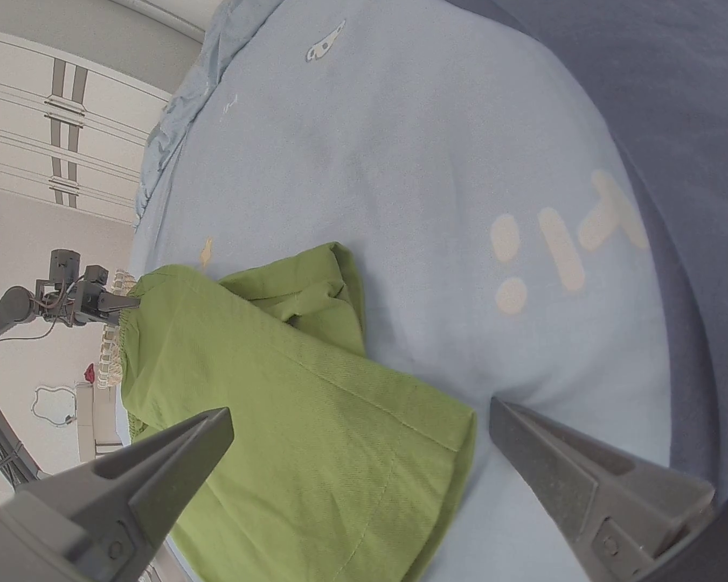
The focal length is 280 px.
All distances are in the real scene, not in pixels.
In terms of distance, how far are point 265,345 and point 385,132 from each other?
12.9 cm

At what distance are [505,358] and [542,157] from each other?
0.068 m

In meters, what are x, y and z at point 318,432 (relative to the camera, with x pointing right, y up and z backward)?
(-0.020, -0.064, -0.119)

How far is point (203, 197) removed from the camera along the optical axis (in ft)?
1.035

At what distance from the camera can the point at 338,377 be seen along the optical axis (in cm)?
11.4

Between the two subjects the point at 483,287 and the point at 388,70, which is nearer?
the point at 483,287

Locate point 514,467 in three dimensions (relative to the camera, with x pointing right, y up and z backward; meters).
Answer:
(0.045, -0.052, -0.069)

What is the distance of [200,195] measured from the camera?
33.1 cm

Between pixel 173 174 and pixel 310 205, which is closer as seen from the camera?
pixel 310 205

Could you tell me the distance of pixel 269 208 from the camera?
0.191 metres

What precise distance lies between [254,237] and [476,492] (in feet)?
0.664

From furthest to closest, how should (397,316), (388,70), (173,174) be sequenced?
(173,174) → (388,70) → (397,316)

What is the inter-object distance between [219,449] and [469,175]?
133mm

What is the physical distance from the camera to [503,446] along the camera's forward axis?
73mm

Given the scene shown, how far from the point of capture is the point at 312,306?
4.82 inches

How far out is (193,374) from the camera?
0.194 m

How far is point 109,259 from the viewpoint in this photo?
1.867 m

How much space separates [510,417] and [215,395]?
0.612 ft

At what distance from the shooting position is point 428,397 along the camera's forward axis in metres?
0.089

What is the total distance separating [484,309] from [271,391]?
11.6 cm

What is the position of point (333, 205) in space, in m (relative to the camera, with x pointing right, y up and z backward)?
(-0.016, 0.045, -0.145)

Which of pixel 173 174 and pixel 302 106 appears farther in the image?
pixel 173 174

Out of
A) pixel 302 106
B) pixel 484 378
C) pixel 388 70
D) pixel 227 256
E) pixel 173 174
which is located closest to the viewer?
pixel 484 378
